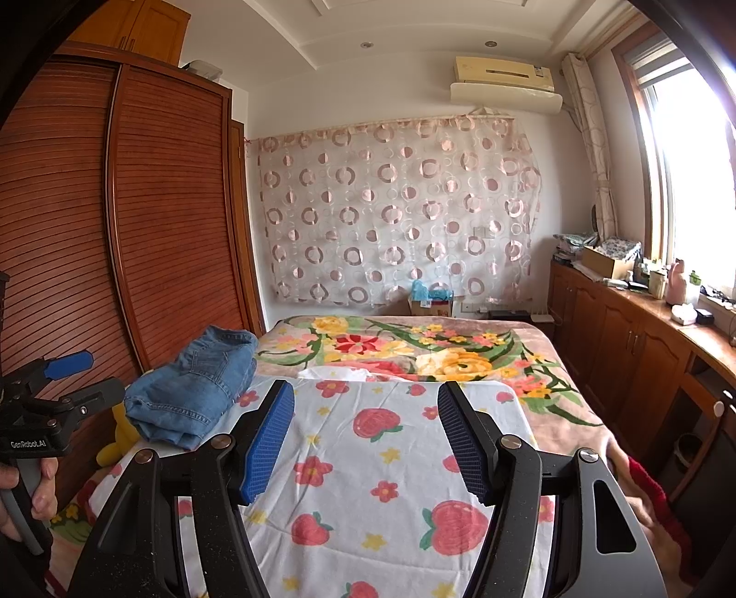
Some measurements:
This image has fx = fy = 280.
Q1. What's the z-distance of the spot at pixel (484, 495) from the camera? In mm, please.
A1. 65

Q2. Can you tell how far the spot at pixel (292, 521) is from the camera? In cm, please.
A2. 30.0

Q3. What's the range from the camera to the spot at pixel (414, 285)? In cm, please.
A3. 225.2

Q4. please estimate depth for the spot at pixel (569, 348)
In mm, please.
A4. 1698

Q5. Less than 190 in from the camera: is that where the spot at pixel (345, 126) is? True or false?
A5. True.

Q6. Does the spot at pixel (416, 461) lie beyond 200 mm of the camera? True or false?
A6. True.

